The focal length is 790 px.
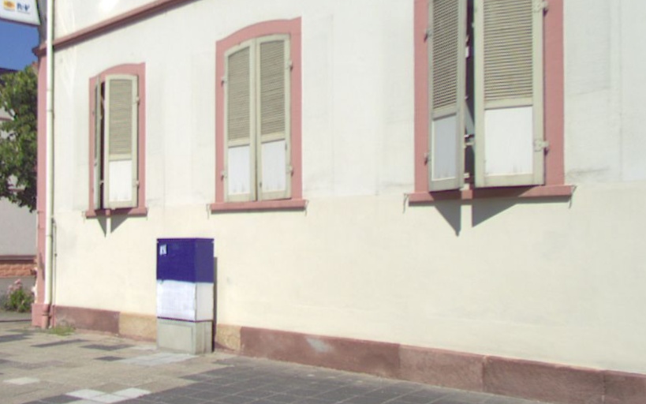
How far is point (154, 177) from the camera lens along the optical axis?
1050 centimetres

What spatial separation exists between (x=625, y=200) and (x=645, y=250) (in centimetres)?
40

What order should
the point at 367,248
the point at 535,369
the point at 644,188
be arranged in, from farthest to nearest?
the point at 367,248 > the point at 535,369 > the point at 644,188

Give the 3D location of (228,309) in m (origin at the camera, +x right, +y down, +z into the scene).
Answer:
(-1.15, 1.27, 9.53)

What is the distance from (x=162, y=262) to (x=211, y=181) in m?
1.39

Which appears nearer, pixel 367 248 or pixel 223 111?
pixel 367 248

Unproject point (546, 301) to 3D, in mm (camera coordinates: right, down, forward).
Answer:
(1812, 824, 7139)

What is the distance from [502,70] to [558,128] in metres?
0.66

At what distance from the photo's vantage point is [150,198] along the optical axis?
10.6m

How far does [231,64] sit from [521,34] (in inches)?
142

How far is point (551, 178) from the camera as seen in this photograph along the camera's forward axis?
23.3ft

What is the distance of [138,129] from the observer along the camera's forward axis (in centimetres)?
1077

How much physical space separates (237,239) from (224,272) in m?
0.45

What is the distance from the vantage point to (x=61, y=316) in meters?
11.8

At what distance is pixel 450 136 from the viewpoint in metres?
7.59

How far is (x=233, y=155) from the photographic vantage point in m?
9.58

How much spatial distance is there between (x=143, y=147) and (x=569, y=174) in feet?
19.0

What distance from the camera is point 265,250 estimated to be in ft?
30.1

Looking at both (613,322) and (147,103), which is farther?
(147,103)

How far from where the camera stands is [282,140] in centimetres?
905

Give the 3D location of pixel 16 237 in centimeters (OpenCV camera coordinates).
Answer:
(-1329, 149, 3250)

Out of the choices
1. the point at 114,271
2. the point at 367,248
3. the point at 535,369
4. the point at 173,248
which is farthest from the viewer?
the point at 114,271

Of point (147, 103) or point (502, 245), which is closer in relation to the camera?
point (502, 245)
